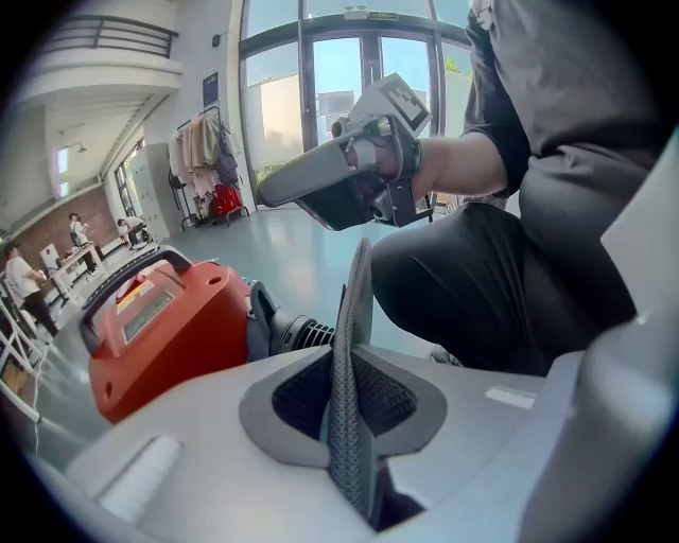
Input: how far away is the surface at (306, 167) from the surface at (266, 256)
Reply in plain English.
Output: Just about 1.096 metres.
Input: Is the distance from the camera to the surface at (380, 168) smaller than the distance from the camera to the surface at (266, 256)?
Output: yes
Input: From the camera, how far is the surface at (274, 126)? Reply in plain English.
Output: About 1.669 metres from the camera.
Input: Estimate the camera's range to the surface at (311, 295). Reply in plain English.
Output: It's 0.776 metres away.
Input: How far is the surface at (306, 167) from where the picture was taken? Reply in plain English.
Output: The surface at (306, 167) sits about 0.118 metres away.
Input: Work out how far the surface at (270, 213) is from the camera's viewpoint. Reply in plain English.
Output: 2.071 metres.
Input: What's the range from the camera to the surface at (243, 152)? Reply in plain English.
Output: 1.808 metres or so.
